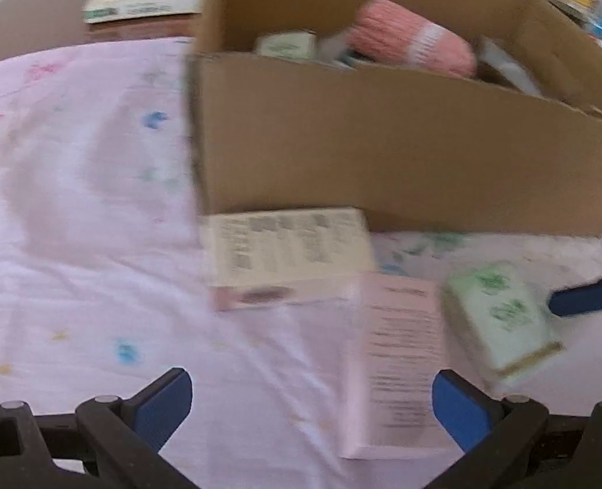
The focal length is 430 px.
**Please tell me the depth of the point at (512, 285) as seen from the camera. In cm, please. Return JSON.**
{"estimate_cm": 20.8}

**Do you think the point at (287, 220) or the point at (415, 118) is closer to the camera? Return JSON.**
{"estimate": "point at (415, 118)"}

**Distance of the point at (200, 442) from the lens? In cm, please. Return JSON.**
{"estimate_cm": 16.4}

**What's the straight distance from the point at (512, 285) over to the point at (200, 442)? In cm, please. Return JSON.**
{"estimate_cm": 17.2}

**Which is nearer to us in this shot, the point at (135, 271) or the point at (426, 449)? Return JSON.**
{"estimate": "point at (426, 449)"}

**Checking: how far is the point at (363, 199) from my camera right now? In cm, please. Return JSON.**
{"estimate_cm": 21.8}

